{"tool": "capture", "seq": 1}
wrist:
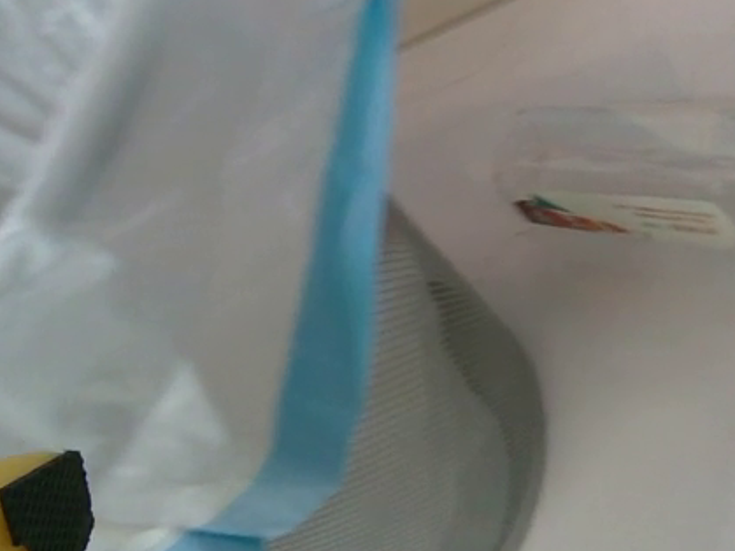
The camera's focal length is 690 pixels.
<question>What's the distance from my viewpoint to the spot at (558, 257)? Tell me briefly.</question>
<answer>Depth: 398 millimetres.</answer>
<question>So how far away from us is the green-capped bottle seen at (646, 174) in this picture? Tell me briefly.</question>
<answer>Somewhere near 326 millimetres.</answer>
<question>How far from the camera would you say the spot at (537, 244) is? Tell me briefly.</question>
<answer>411 millimetres or so.</answer>
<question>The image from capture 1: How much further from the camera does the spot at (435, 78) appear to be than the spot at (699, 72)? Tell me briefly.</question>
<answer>Around 156 millimetres, I think.</answer>
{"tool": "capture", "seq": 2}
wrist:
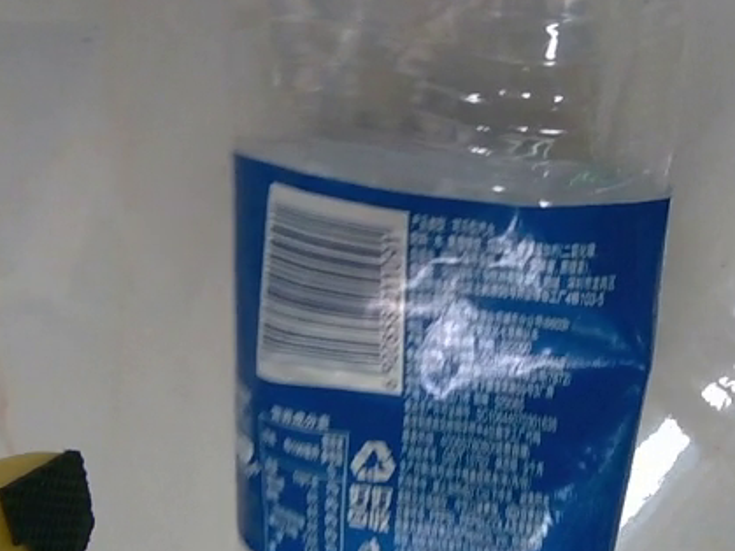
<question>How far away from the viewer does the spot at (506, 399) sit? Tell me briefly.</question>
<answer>106 millimetres or so.</answer>
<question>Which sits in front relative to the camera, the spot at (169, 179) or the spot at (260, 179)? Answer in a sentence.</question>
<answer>The spot at (260, 179) is the nearer one.</answer>
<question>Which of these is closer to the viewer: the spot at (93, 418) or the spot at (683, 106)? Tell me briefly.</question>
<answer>The spot at (683, 106), I think.</answer>
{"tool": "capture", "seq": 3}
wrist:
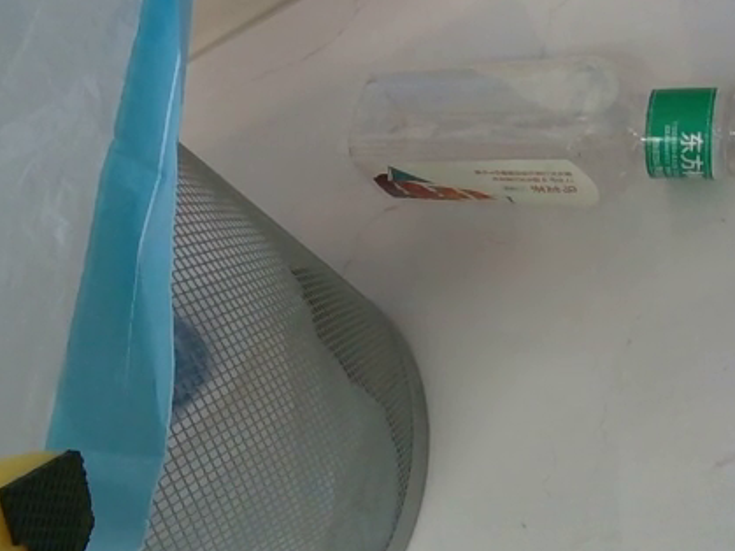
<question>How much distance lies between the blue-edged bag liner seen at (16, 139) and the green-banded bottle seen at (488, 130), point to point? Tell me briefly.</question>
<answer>approx 228 millimetres</answer>
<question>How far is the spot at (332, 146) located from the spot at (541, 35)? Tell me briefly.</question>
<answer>Looks like 151 millimetres.</answer>
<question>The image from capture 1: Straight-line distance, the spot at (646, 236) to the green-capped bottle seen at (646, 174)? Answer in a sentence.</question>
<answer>That's roughly 53 millimetres.</answer>
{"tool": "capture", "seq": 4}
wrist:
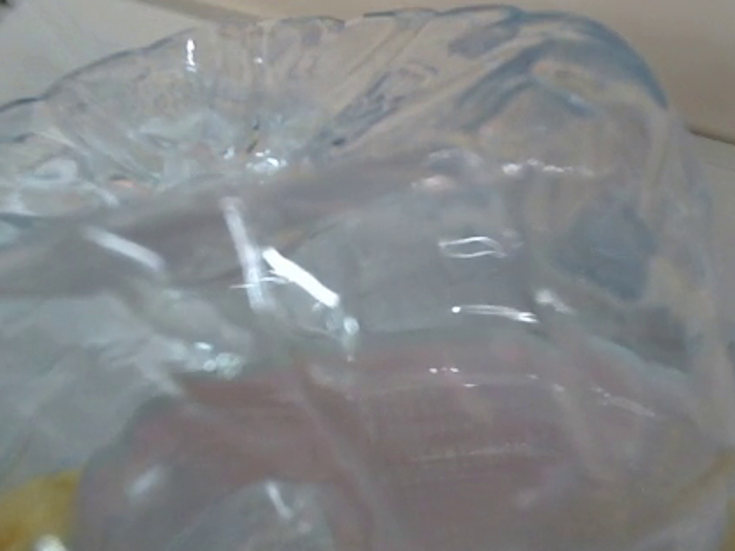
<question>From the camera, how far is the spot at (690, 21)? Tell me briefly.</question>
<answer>About 382 millimetres.</answer>
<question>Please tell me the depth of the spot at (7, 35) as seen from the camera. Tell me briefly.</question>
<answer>Roughly 618 millimetres from the viewpoint.</answer>
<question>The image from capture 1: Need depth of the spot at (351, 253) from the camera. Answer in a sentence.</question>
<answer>I'd estimate 189 millimetres.</answer>
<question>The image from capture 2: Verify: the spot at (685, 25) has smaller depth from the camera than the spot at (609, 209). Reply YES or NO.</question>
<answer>NO</answer>
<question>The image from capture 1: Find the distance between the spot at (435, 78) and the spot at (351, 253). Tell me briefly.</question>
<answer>About 400 millimetres apart.</answer>
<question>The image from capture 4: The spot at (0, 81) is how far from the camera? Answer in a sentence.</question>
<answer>It's 593 millimetres away.</answer>
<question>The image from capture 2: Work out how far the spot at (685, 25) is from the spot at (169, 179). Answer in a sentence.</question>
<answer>It comes to 110 millimetres.</answer>
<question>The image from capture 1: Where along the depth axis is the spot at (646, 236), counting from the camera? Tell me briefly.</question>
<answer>Somewhere near 368 millimetres.</answer>
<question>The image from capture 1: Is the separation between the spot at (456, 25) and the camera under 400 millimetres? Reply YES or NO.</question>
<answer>NO</answer>
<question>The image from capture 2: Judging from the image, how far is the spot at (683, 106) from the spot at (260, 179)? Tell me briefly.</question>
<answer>Looks like 79 millimetres.</answer>
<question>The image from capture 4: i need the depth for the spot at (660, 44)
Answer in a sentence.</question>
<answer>It's roughly 406 millimetres from the lens.</answer>
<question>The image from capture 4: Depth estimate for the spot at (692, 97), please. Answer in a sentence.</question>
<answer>I'd say 430 millimetres.</answer>
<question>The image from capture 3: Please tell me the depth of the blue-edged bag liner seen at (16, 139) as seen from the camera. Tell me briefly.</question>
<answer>Maybe 146 millimetres.</answer>
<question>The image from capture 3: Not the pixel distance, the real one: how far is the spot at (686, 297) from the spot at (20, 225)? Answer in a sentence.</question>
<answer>They're about 260 millimetres apart.</answer>
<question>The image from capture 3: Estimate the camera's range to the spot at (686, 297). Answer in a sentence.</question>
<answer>That's 294 millimetres.</answer>
